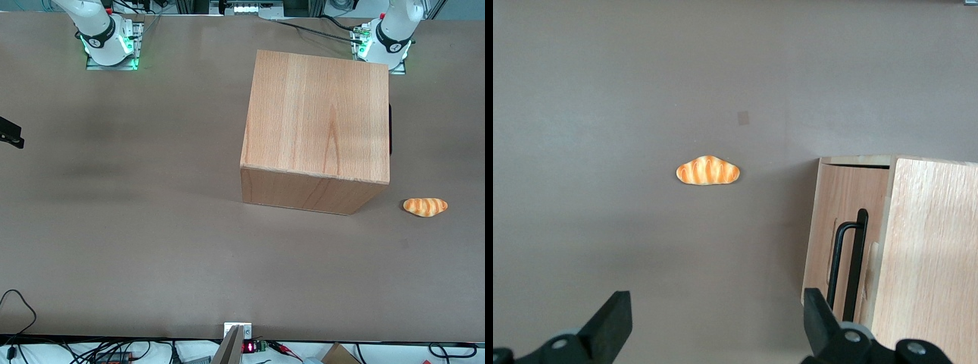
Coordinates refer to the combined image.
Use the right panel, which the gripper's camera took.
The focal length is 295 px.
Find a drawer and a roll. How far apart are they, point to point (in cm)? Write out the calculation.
Drawer: at (850, 227), depth ≈ 40.3 cm
Roll: at (708, 170), depth ≈ 62.6 cm
Difference across the image ≈ 23.4 cm
Depth difference = 62.6 - 40.3 = 22.3 cm
Distance = sqrt(difference across the image^2 + depth difference^2) = sqrt(23.4^2 + 22.3^2) = 32.3 cm
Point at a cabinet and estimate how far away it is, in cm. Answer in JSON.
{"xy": [936, 250], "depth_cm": 34.2}
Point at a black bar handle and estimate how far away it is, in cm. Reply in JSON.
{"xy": [858, 262], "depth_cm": 40.2}
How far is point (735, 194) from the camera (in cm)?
66.8
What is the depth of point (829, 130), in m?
0.66
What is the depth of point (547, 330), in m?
0.69
